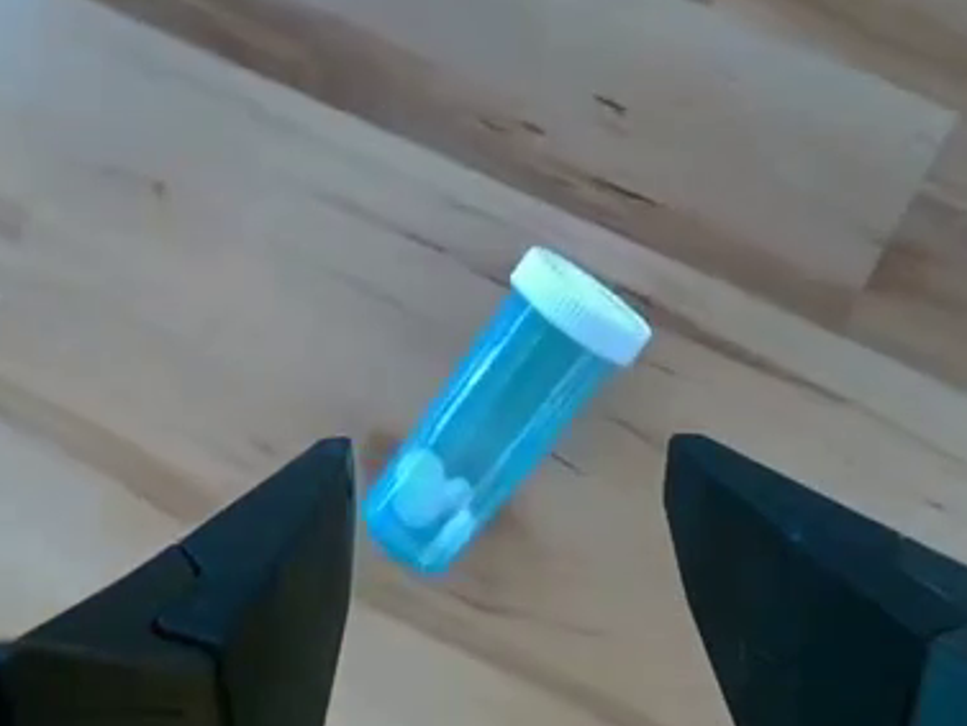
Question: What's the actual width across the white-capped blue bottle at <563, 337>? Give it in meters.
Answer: 0.023 m.

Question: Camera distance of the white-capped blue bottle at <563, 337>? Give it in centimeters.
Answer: 14.9 cm.

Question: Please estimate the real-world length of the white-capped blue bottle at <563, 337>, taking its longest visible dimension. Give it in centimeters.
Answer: 6.5 cm.

